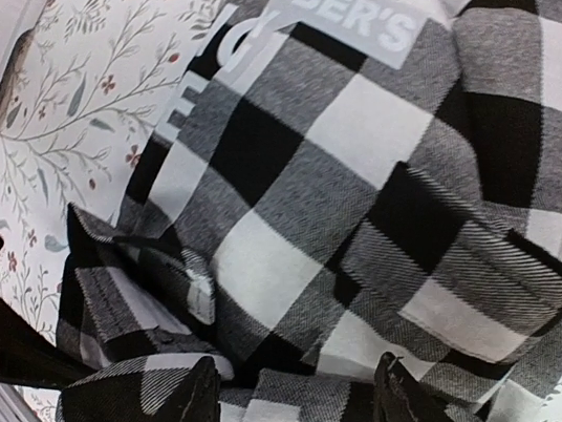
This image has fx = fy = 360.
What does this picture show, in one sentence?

A close-up of a crumpled black, grey and white checked cloth with pale printed lettering, lying on a white surface patterned with sprigs and small flowers, with gripper fingertips at the bottom edge.

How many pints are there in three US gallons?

There are 24 pints in three US gallons.

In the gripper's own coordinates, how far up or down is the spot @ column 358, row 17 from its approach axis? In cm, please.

up by 9.4 centimeters

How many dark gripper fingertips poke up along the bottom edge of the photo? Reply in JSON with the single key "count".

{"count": 2}

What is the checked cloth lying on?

It is lying on a white surface with a floral pattern.

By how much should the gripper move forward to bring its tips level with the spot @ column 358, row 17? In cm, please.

approximately 9.7 centimeters

